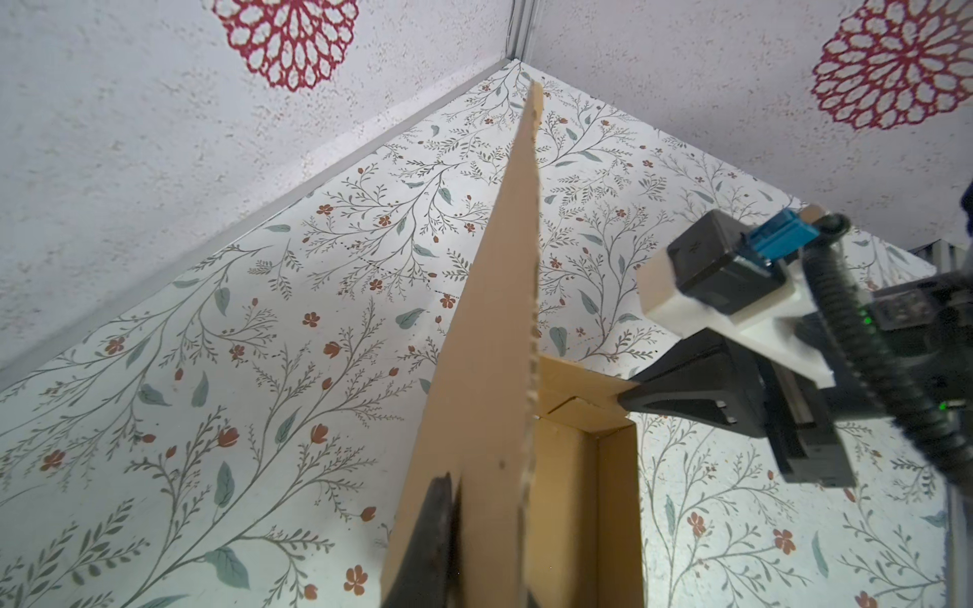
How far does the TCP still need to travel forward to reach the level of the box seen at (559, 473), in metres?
roughly 0.134 metres
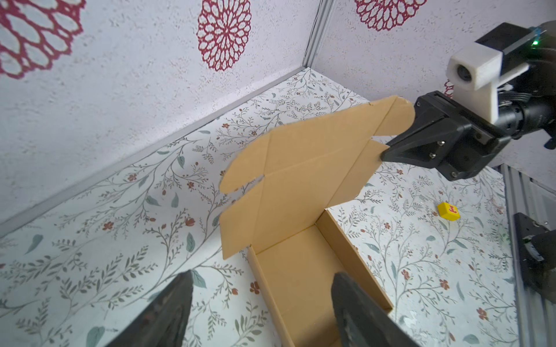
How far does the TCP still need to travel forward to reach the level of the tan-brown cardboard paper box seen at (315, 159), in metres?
roughly 0.113 metres
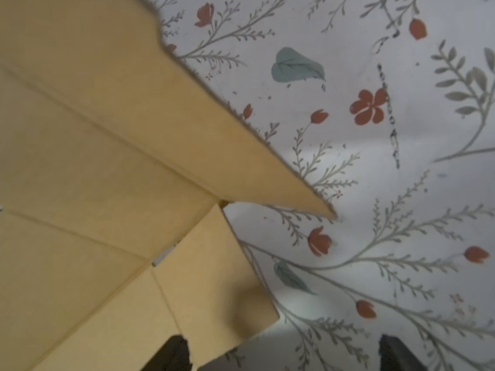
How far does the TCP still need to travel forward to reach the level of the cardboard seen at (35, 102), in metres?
roughly 0.017 metres
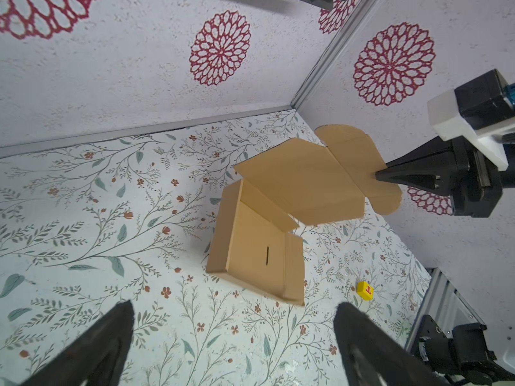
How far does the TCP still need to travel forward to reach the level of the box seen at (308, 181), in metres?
roughly 0.244 metres
